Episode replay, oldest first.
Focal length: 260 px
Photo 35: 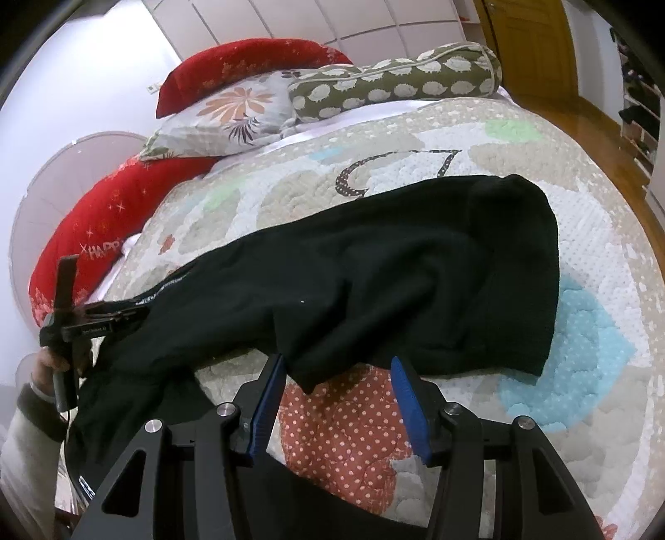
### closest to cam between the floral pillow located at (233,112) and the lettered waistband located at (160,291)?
lettered waistband

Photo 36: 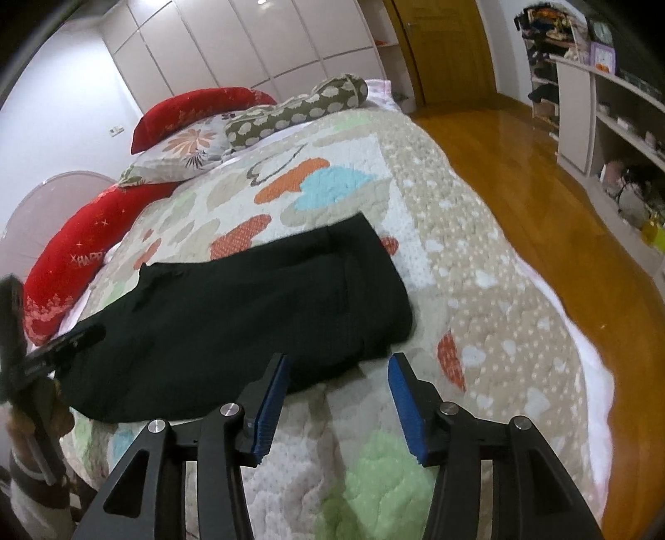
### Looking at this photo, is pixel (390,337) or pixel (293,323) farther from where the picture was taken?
pixel (293,323)

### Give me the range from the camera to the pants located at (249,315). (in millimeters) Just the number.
187

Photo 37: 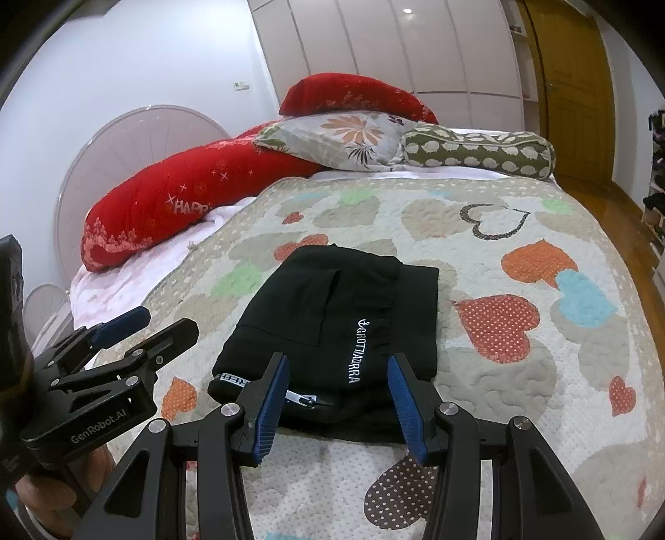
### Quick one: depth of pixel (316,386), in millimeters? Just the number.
179

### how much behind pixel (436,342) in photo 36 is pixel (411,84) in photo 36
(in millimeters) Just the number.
1685

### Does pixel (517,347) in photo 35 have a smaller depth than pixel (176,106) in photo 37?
Yes

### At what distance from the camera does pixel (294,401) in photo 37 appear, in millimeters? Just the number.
176

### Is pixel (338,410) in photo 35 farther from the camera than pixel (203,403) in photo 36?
No

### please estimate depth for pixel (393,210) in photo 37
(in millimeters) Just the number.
421

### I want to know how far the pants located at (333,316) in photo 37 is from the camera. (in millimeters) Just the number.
224

